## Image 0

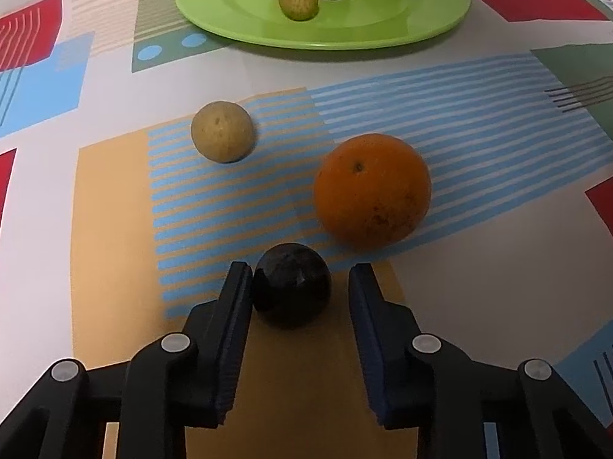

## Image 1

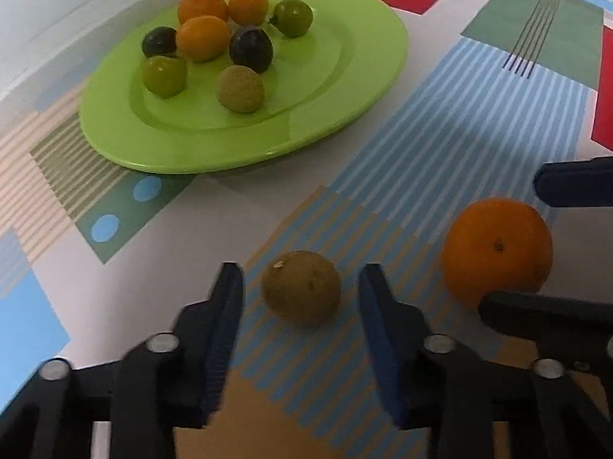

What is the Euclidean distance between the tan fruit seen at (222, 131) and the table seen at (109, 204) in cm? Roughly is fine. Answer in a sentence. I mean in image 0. A straight line from the tan fruit seen at (222, 131) to the table seen at (109, 204) would be 6 centimetres long.
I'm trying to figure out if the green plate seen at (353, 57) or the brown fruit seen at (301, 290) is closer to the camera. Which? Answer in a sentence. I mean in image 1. Between the green plate seen at (353, 57) and the brown fruit seen at (301, 290), the lens is nearest to the brown fruit.
